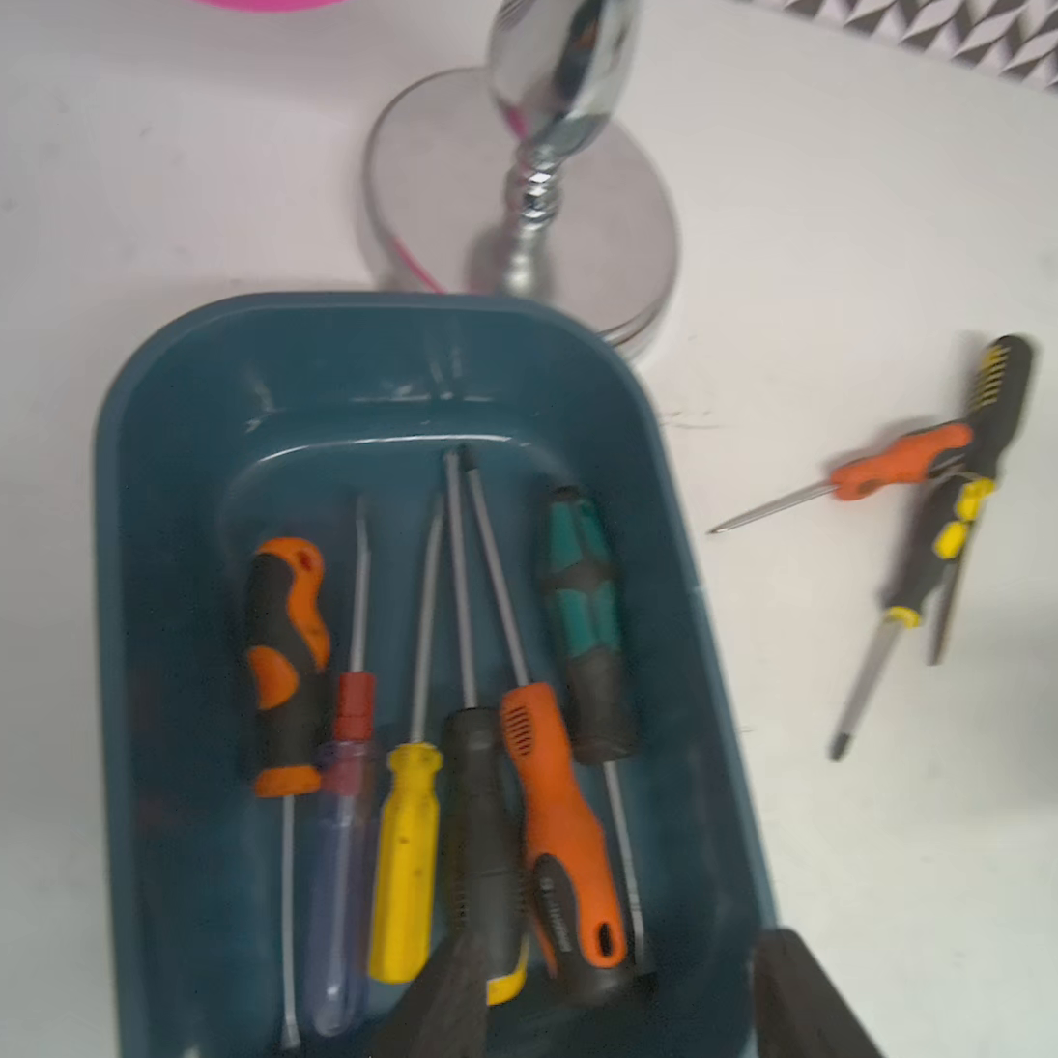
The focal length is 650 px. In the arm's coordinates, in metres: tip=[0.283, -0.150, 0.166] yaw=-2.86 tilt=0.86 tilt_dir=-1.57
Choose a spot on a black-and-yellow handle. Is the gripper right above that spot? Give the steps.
Black-and-yellow handle: pixel (484, 832)
Where the gripper would land: (465, 880)
Error right in the image ≈ 0.006 m
Error up in the image ≈ 0.014 m
Image right, in the arm's axes = (cos(yaw), sin(yaw)) = (cos(-2.86), sin(-2.86)) = (-0.961, -0.278)
Image up, in the arm's axes = (-sin(yaw), cos(yaw)) = (0.278, -0.961)
Move = error right × image right + error up × image up = 0.006 × (-0.961, -0.278) + 0.014 × (0.278, -0.961) = (-0.002, -0.015) m
New position = tip + move = (0.283, -0.150) + (-0.002, -0.015) = (0.281, -0.165) m
Length of the move = √((-0.002)² + (-0.015)²) = 0.015 m
Lined up (within 0.02 m)? 0.015 < 0.02, so yes
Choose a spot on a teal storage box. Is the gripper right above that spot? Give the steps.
Teal storage box: pixel (118, 560)
Where the gripper would land: (465, 880)
Error right in the image ≈ -0.098 m
Error up in the image ≈ 0.075 m
Image right, in the arm's axes = (cos(yaw), sin(yaw)) = (cos(-2.86), sin(-2.86)) = (-0.961, -0.278)
Image up, in the arm's axes = (-sin(yaw), cos(yaw)) = (0.278, -0.961)
Move = error right × image right + error up × image up = -0.098 × (-0.961, -0.278) + 0.075 × (0.278, -0.961) = (0.115, -0.045) m
New position = tip + move = (0.283, -0.150) + (0.115, -0.045) = (0.398, -0.195) m
Length of the move = √(0.115² + (-0.045)²) = 0.123 m
Lined up (within 0.02 m)? 0.123 ≥ 0.02, so no
